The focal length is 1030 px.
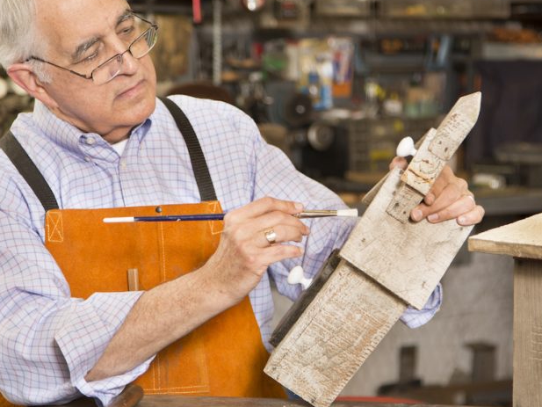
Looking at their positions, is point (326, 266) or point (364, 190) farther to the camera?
point (364, 190)

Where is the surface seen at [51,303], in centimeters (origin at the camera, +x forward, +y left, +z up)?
(193, 41, -19)

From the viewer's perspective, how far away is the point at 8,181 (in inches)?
82.5

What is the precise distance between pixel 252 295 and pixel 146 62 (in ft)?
1.83

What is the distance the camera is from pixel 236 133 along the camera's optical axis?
7.70 feet

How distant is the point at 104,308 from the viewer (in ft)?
6.14

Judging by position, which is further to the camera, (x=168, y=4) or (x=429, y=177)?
(x=168, y=4)

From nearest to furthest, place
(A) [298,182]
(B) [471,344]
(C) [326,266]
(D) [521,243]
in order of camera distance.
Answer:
(D) [521,243] < (C) [326,266] < (A) [298,182] < (B) [471,344]

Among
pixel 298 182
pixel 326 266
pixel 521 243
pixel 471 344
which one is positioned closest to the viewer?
pixel 521 243

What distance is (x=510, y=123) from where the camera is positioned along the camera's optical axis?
5574 mm

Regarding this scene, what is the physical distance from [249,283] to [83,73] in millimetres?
627

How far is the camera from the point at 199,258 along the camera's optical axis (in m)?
2.15

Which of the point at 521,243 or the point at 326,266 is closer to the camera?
the point at 521,243

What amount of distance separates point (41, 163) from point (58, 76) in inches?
7.3

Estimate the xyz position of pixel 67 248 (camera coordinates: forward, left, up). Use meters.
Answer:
(2.10, 0.41, -0.09)

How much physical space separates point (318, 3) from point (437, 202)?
3447 millimetres

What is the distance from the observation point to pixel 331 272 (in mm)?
1869

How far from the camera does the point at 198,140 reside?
91.6 inches

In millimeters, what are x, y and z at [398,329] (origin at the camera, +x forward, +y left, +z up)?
(4350, -536, -528)

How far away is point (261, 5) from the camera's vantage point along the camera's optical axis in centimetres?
482

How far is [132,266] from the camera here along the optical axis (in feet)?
6.99

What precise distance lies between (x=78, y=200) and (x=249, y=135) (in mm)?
423

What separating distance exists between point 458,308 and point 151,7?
199cm
